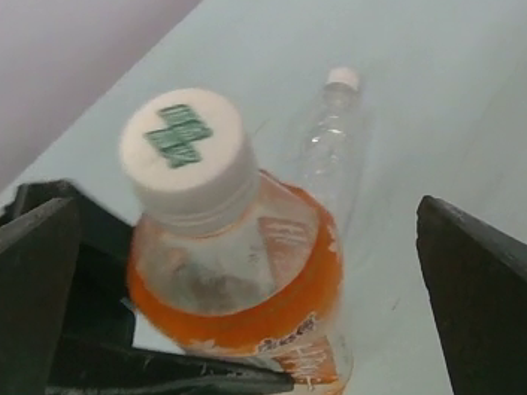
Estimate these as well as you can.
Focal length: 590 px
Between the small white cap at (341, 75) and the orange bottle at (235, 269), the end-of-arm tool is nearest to the orange bottle.
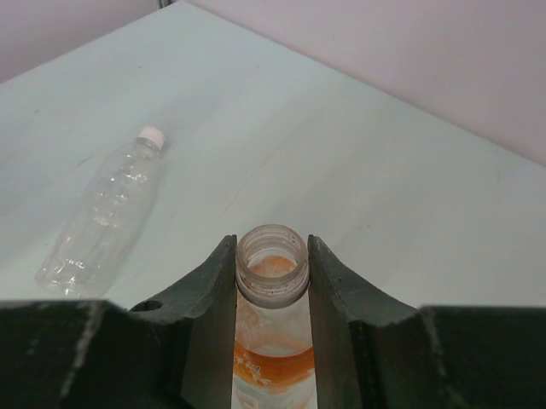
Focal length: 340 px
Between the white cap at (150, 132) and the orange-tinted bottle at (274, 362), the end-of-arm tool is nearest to the orange-tinted bottle.
